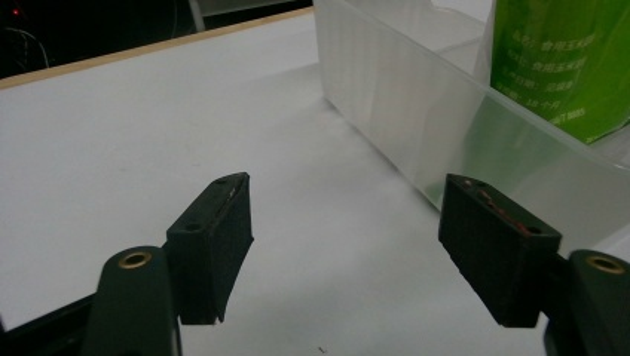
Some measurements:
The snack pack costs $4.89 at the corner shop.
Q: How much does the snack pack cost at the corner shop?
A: $4.89
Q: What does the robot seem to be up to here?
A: The open gripper is hovering over a white surface beside a bin, perhaps about to pick something up or put something down.
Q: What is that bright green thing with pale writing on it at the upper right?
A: A green package with printed text
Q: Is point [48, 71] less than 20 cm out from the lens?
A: No
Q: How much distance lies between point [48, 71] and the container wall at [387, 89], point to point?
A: 36.7 cm
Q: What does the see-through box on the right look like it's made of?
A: Translucent plastic
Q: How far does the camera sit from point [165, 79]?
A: 32.4 cm
